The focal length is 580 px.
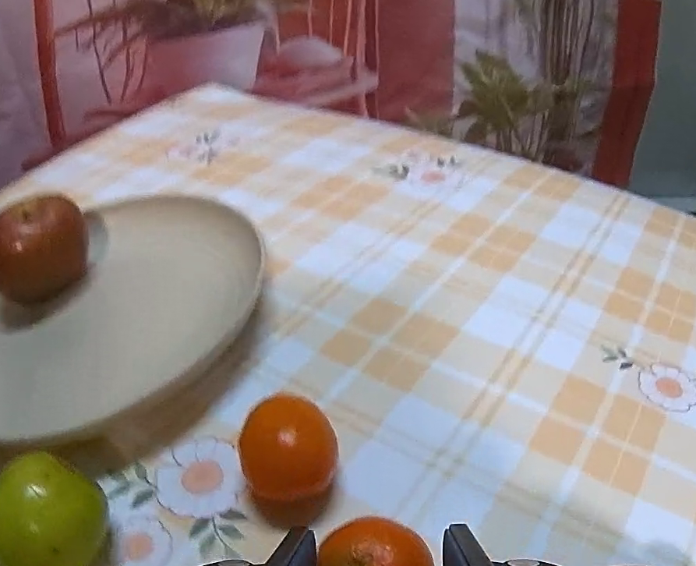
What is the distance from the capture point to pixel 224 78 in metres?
0.686

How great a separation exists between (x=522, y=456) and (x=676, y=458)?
6.8 centimetres

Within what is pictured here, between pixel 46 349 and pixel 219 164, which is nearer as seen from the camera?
pixel 46 349

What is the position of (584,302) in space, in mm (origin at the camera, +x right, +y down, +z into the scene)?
(124, 7, 291)

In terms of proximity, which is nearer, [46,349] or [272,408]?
[272,408]

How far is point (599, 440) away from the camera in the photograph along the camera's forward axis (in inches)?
8.56

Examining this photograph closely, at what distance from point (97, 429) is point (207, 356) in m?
0.056

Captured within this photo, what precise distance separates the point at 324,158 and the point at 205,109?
0.201 metres

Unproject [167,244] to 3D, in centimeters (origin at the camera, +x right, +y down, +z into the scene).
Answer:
(-10.9, -2.6, 34.5)

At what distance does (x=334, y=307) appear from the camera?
29.8 cm

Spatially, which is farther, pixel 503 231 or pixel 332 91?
pixel 332 91

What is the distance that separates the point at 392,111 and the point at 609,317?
1.926 ft

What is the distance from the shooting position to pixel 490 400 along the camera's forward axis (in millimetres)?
240

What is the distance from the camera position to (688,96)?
48.03 inches

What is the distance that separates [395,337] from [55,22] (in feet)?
1.904

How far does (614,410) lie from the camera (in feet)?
0.754

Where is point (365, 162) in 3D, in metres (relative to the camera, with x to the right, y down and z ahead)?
(0.013, -0.092, 0.438)

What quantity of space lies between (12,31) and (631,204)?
2.168 ft

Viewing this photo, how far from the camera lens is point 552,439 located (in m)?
0.220

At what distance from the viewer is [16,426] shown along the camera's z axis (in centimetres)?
24.0

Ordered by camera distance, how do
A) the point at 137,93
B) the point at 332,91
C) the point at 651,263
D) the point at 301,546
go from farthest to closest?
1. the point at 332,91
2. the point at 137,93
3. the point at 651,263
4. the point at 301,546

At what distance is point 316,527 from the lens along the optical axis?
19.7 centimetres

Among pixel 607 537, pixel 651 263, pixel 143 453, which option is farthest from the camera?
pixel 651 263
